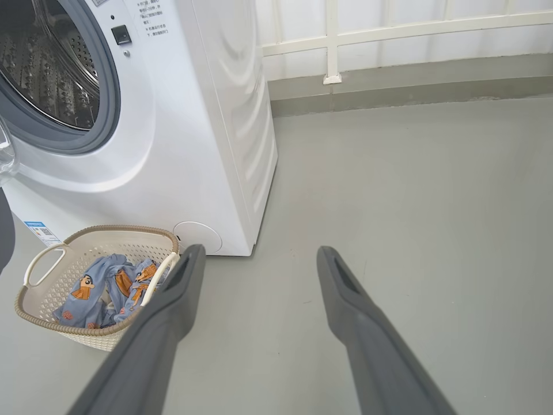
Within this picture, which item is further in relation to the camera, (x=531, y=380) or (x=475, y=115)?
(x=475, y=115)

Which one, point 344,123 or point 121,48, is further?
point 344,123

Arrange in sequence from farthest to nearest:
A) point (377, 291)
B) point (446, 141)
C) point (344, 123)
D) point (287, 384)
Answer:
point (344, 123) → point (446, 141) → point (377, 291) → point (287, 384)

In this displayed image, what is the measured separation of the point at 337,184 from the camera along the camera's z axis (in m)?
0.799

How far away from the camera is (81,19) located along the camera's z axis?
0.350 metres

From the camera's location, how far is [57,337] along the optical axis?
545mm

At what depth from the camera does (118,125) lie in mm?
460

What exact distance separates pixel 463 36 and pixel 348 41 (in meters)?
0.445

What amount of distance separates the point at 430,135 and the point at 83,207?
970 mm

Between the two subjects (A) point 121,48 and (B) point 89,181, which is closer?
(A) point 121,48

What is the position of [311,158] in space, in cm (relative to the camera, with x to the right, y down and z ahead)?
(11.2, -15.5, 91.9)

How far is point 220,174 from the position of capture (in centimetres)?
47.8

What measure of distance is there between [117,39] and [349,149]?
71.3 centimetres

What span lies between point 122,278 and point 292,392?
0.376 m

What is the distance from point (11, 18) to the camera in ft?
1.749

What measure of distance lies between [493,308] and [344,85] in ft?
3.069

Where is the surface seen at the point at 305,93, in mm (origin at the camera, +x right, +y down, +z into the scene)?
(113, -452, 1146)

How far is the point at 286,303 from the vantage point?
543 mm

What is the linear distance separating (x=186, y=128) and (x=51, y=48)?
1.523 ft

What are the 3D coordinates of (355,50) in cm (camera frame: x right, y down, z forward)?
(33.2, -66.3, 123.3)

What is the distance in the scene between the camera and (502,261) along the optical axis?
1.797 feet

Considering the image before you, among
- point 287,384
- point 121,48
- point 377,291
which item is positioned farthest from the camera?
point 377,291

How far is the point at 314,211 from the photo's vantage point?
0.726 m
